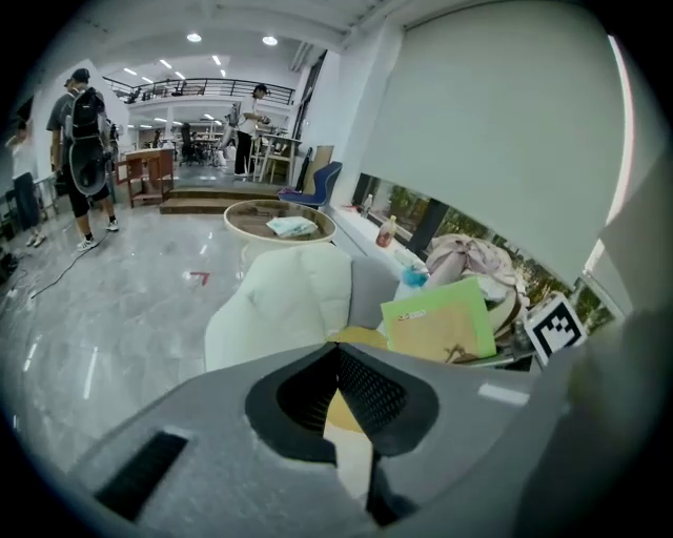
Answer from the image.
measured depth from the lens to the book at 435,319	210 millimetres
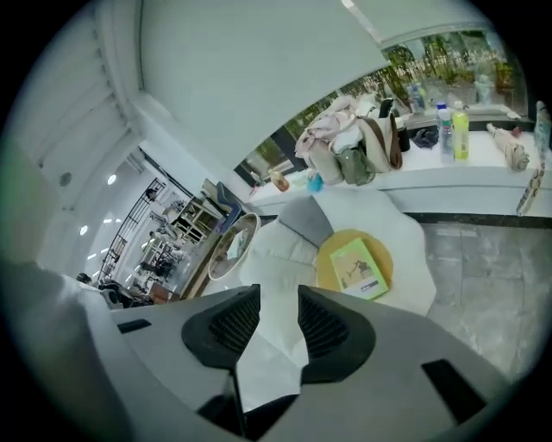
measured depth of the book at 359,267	446 millimetres
